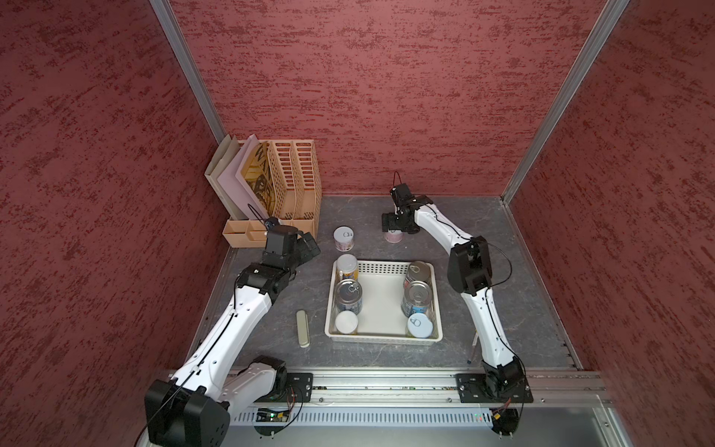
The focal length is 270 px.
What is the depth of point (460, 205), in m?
1.209
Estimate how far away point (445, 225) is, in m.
0.706
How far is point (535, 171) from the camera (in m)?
1.067
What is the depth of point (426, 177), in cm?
119.5
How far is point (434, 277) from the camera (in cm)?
89.1
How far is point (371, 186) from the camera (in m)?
1.232
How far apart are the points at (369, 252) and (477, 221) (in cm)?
49.1
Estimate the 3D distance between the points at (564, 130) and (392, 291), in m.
0.808
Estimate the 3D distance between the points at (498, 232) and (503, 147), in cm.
34.1
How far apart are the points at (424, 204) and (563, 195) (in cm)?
52.7
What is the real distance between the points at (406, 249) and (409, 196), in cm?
26.9
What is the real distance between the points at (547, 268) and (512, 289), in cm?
17.9
